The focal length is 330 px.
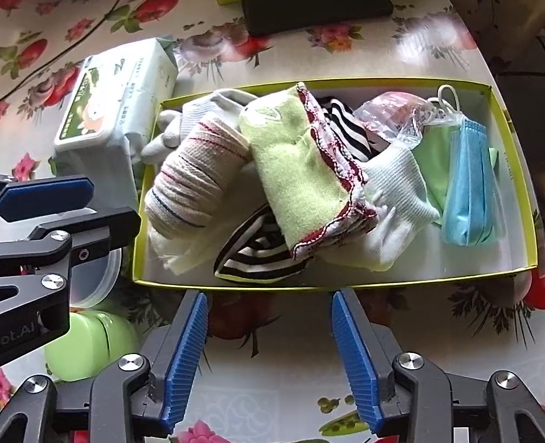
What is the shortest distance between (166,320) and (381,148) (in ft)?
0.678

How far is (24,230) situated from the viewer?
28.8 cm

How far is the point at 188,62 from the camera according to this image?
316mm

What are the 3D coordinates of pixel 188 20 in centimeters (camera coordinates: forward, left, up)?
(34.2, 10.1, 24.2)

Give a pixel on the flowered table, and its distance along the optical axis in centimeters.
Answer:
[268, 434], 20.2 centimeters

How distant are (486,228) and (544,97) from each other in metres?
0.439

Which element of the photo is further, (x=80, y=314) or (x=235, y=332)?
(x=235, y=332)

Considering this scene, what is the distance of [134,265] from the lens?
0.218 m

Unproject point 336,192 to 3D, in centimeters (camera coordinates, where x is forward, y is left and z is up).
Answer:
(17.9, -3.5, 1.6)

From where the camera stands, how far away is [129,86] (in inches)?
9.26

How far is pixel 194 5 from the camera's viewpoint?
35.1cm

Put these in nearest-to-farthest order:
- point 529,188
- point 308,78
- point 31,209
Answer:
point 31,209 < point 529,188 < point 308,78

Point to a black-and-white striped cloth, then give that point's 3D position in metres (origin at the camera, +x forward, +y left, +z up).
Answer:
[252,252], at (0.208, 0.012, -0.020)

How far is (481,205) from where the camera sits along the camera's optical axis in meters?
0.187

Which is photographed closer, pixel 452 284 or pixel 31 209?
pixel 31 209

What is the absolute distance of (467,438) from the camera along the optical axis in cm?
17.5

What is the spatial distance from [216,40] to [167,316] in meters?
0.282

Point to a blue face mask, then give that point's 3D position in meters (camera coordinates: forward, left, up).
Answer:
[469, 190], at (0.188, -0.127, 0.019)

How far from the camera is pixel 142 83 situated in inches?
9.45

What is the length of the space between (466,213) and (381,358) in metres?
0.148
